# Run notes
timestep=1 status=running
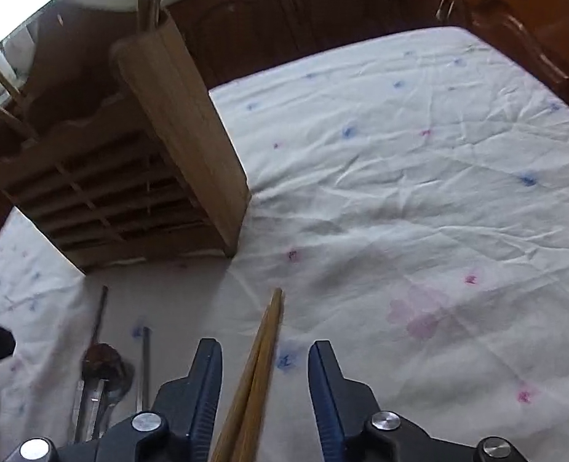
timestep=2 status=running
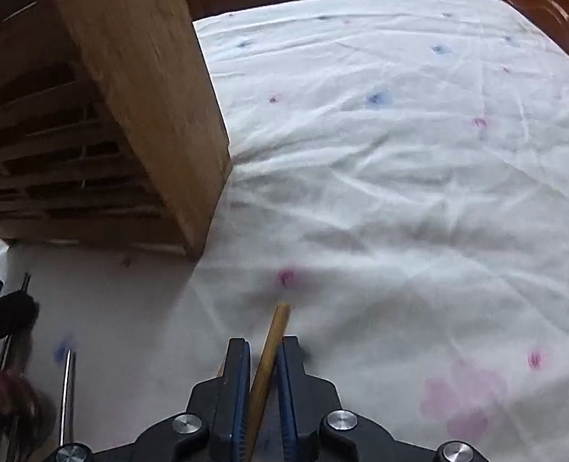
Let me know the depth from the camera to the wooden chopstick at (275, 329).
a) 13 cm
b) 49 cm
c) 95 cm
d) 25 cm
a)
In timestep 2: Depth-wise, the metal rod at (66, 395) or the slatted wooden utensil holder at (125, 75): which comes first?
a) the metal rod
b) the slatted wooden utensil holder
b)
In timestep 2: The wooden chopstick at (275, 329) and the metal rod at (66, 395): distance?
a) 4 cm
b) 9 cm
b)
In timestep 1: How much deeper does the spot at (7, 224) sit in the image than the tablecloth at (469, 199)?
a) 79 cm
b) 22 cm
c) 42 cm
b)
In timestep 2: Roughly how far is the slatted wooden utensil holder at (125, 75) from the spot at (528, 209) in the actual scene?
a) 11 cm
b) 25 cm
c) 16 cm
c)
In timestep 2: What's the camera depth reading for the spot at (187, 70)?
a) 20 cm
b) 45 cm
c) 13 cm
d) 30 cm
c)
